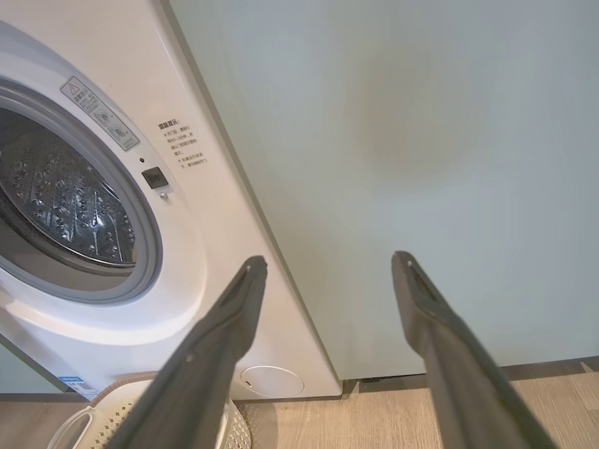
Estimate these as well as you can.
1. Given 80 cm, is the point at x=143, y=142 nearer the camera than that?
yes
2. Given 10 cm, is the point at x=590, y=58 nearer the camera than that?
no
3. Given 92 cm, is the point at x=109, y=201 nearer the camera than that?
yes
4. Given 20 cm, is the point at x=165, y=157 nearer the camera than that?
no
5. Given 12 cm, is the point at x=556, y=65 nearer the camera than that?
no
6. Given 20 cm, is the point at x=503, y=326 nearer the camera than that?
no
